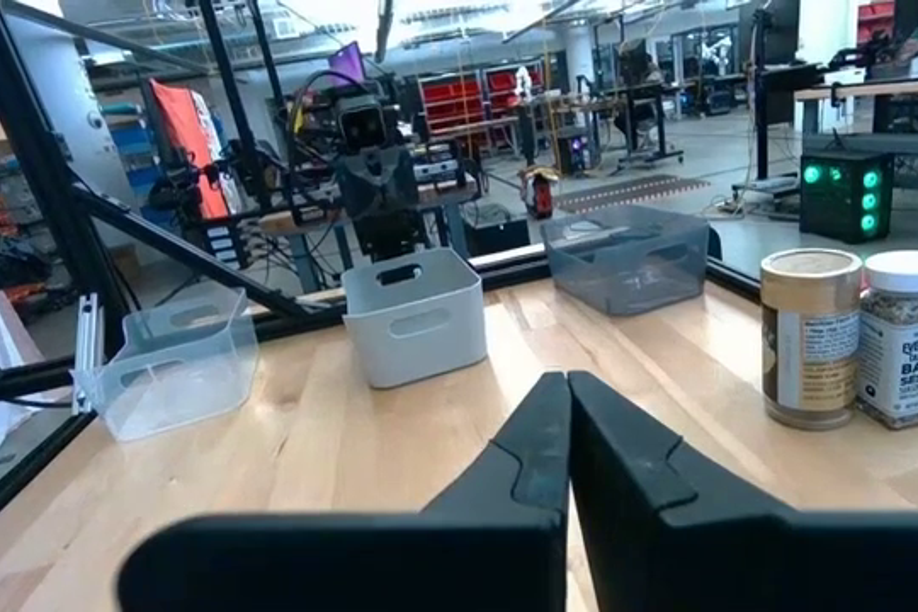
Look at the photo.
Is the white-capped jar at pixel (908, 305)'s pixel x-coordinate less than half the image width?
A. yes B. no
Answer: B
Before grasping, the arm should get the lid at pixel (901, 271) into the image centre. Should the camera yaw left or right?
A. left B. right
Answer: B
